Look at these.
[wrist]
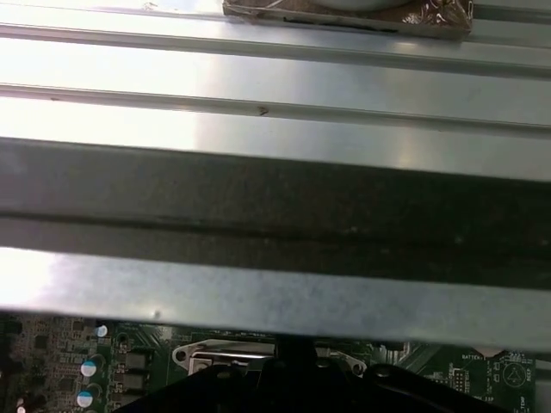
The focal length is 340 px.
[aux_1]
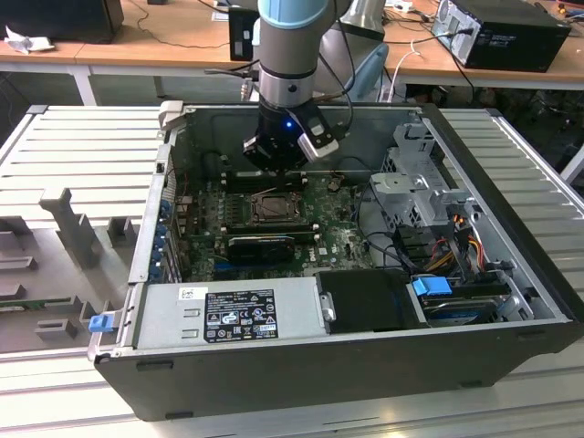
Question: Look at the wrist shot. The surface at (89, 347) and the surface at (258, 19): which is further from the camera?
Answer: the surface at (258, 19)

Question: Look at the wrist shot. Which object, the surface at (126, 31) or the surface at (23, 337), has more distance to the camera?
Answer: the surface at (126, 31)

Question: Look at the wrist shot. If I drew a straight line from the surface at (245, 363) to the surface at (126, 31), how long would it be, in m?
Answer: 0.216 m

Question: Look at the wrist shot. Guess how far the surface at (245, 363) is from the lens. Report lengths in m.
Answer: 0.177 m

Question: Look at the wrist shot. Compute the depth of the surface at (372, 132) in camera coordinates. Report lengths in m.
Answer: 0.219 m

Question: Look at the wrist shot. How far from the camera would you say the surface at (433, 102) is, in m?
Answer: 0.221 m

